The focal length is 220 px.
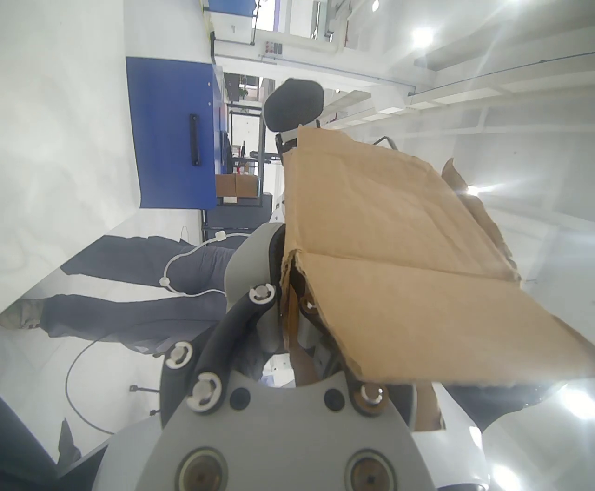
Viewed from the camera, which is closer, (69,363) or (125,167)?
(125,167)

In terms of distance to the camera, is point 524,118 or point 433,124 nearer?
point 524,118

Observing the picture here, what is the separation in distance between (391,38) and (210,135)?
23.051 ft

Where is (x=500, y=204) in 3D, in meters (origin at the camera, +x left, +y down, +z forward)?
(-4.291, -0.828, 4.296)

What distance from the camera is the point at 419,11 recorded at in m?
4.192

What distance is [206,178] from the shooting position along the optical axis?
2.279ft

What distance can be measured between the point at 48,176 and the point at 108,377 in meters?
1.892

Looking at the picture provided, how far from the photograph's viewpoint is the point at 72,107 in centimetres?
32.3

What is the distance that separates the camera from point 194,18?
390.1 cm

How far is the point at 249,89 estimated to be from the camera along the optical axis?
6644 mm

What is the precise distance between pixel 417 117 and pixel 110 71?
7543mm

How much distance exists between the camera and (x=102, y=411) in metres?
1.392

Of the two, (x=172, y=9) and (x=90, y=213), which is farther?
(x=172, y=9)

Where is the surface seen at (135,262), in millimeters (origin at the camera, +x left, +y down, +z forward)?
(604, 68, 856)

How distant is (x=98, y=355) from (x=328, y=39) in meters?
8.133

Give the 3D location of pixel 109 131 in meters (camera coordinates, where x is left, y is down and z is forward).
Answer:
(0.370, -0.234, 0.435)

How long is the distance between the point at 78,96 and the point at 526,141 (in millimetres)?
6082

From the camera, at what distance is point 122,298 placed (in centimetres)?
166.0

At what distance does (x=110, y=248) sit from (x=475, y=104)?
22.115ft

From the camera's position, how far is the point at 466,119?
4.812m

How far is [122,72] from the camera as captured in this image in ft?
1.545

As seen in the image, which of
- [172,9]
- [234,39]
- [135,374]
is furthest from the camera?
[234,39]

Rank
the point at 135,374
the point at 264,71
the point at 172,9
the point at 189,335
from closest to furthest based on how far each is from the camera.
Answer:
the point at 189,335, the point at 135,374, the point at 172,9, the point at 264,71
